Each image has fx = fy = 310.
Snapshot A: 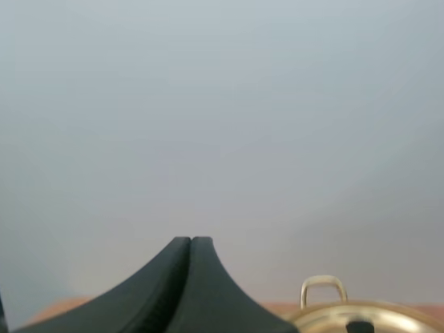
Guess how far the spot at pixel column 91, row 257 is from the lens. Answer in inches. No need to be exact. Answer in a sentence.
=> Looking through the camera, the spot at pixel column 91, row 257 is about 20 inches away.
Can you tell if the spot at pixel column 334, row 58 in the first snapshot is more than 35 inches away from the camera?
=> No
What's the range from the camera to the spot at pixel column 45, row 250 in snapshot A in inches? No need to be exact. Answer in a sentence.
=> From where the picture was taken, the spot at pixel column 45, row 250 in snapshot A is about 21 inches away.
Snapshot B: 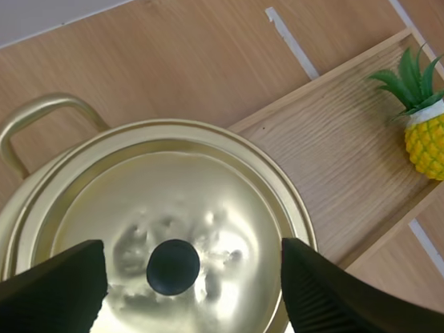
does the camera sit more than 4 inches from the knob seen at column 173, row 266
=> Yes
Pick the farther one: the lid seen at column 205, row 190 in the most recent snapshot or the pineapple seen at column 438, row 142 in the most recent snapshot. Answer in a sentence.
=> From the camera's viewpoint, the farther of the lid seen at column 205, row 190 in the most recent snapshot and the pineapple seen at column 438, row 142 in the most recent snapshot is the pineapple.
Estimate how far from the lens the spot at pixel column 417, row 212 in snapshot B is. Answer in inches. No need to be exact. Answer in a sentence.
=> From where the picture was taken, the spot at pixel column 417, row 212 in snapshot B is about 11 inches away.
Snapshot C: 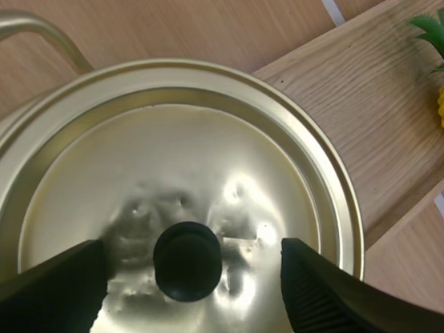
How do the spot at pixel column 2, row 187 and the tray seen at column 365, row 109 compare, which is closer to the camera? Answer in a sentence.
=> Of the spot at pixel column 2, row 187 and the tray seen at column 365, row 109, the one in front from the camera's view is the spot at pixel column 2, row 187.
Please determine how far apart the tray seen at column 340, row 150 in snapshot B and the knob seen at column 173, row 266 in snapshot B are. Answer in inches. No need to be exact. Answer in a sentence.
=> Measured in 3D, the distance from the tray seen at column 340, row 150 in snapshot B to the knob seen at column 173, row 266 in snapshot B is 8 inches.
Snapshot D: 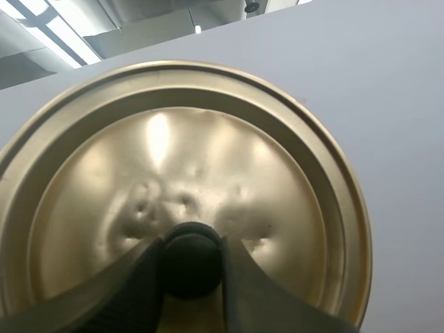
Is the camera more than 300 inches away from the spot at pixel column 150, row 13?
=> No
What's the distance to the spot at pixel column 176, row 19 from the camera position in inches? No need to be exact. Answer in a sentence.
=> The distance between the lens and the spot at pixel column 176, row 19 is 124 inches.
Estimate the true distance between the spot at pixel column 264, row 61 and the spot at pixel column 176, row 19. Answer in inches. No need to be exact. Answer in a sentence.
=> The distance from the spot at pixel column 264, row 61 to the spot at pixel column 176, row 19 is 121 inches.
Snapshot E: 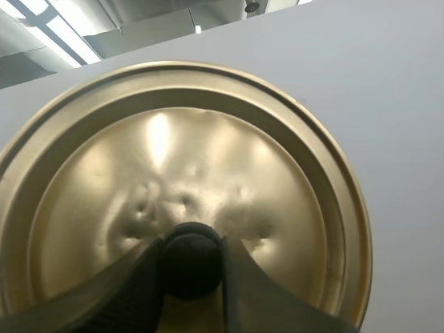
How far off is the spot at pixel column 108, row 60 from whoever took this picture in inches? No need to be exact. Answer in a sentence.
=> By my estimate, the spot at pixel column 108, row 60 is 16 inches from the camera.
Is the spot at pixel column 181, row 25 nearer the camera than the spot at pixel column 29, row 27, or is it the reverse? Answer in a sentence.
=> When the spot at pixel column 181, row 25 and the spot at pixel column 29, row 27 are compared by distance to the camera, the closer is the spot at pixel column 29, row 27.
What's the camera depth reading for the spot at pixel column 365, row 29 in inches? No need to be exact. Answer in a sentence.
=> Along the camera's viewing axis, the spot at pixel column 365, row 29 is 16 inches out.
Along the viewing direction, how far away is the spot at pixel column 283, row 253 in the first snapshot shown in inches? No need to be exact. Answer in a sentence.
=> Measured from the camera, the spot at pixel column 283, row 253 in the first snapshot shown is 19 inches away.
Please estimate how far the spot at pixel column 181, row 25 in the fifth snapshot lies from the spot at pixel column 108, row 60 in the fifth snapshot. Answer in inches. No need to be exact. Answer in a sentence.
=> Measured point to point, the spot at pixel column 181, row 25 in the fifth snapshot and the spot at pixel column 108, row 60 in the fifth snapshot are 119 inches apart.
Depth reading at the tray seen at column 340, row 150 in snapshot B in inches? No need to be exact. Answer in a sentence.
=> From the lens, the tray seen at column 340, row 150 in snapshot B is about 12 inches away.
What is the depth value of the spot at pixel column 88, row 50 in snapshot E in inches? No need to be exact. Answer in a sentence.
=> Seen from the camera, the spot at pixel column 88, row 50 in snapshot E lies at a depth of 124 inches.
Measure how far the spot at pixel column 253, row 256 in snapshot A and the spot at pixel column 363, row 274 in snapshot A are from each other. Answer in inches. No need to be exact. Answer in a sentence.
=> The vector from the spot at pixel column 253, row 256 in snapshot A to the spot at pixel column 363, row 274 in snapshot A has a length of 7 inches.
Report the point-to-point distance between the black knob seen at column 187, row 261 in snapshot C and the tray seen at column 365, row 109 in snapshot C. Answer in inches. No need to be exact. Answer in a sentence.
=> A string stretched from the black knob seen at column 187, row 261 in snapshot C to the tray seen at column 365, row 109 in snapshot C would measure 8 inches.
